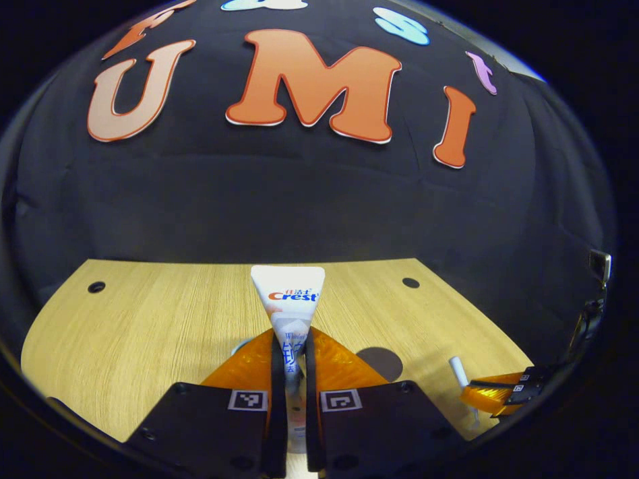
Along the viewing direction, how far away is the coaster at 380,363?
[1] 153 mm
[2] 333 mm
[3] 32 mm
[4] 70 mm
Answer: [2] 333 mm
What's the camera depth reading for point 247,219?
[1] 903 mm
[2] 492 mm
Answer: [2] 492 mm
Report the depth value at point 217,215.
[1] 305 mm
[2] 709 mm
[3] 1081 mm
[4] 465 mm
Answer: [4] 465 mm
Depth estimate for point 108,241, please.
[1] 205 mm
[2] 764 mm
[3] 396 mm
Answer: [3] 396 mm
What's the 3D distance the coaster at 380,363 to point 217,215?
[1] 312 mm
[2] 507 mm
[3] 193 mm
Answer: [2] 507 mm
